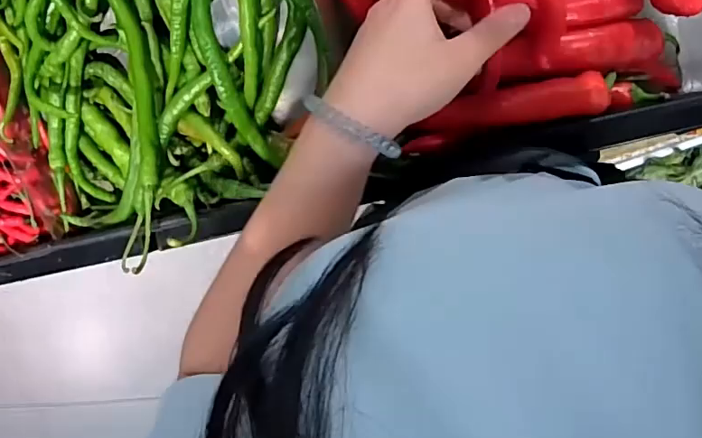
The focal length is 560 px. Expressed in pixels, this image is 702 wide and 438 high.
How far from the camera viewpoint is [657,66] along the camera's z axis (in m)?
0.403

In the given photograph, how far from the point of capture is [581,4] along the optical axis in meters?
0.351

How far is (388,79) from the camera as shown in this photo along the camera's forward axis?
290 millimetres

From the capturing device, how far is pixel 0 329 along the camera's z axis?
161.4cm

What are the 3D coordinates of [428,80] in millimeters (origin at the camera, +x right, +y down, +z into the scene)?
(41, -74, 291)

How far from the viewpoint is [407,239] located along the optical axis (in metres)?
0.239

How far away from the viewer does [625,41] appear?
0.364m

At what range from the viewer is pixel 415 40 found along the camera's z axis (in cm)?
29.3

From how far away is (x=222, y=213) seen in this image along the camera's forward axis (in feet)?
1.455

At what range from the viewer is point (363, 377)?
0.637ft
